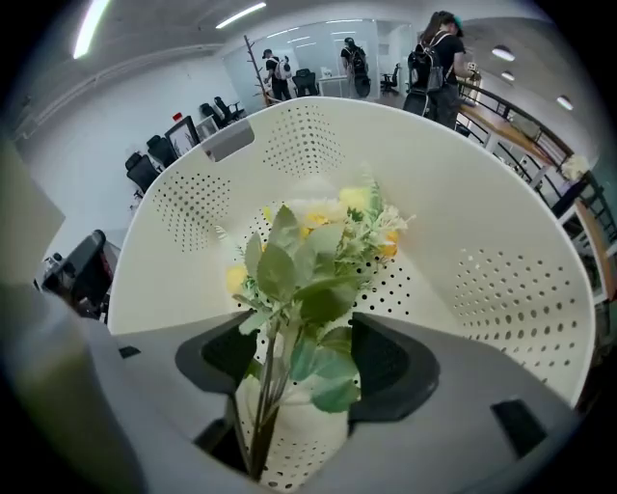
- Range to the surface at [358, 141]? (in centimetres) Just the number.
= 13
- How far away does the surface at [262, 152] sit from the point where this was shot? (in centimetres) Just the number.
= 20
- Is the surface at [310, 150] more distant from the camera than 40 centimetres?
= no
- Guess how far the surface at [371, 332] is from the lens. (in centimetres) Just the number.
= 6
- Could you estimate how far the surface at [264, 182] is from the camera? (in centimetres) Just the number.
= 23
